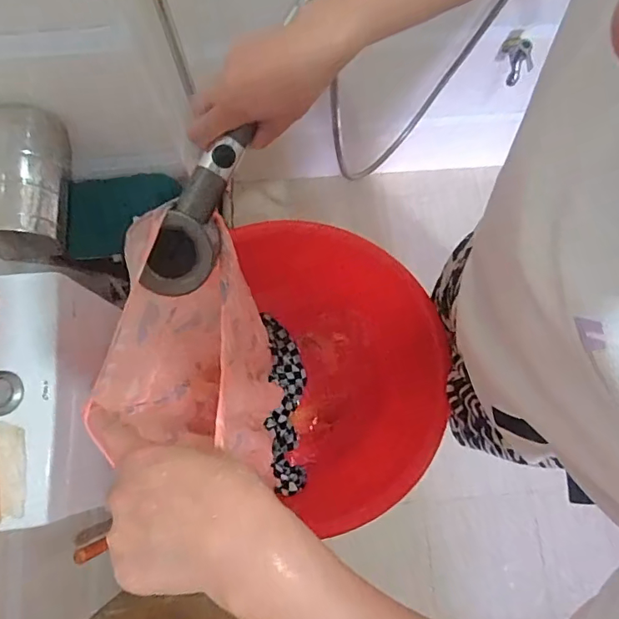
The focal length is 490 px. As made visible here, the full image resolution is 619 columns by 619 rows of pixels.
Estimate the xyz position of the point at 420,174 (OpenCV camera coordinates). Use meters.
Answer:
(0.372, -0.454, 1.652)

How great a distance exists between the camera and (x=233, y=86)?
392 millimetres

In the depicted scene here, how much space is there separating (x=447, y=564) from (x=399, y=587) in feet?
0.54

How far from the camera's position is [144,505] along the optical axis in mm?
248

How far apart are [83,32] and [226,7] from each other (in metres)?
0.33

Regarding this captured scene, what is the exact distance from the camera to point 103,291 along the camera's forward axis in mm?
1218

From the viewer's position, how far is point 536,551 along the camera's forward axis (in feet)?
4.76

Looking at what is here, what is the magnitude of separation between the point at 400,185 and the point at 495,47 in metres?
0.57

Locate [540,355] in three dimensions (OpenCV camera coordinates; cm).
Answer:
(15.2, 3.1, 32.4)

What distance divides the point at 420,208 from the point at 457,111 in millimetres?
423

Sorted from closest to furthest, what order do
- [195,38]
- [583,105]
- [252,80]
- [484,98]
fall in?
[583,105], [252,80], [195,38], [484,98]

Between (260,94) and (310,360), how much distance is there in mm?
660

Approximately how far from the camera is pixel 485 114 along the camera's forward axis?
4.484ft

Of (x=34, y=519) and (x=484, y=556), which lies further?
(x=484, y=556)

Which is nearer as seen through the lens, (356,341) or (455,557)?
(356,341)

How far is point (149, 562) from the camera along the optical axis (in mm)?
244

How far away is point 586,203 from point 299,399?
29.90 inches

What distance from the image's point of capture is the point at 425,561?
146.4 cm

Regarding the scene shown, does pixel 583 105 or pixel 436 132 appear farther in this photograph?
pixel 436 132

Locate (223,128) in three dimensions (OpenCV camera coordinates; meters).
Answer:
(-0.071, -0.149, 0.405)

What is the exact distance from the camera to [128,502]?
0.25 metres

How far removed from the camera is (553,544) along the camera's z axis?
1.45 metres

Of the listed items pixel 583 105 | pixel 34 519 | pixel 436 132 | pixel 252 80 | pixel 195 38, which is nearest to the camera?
pixel 583 105
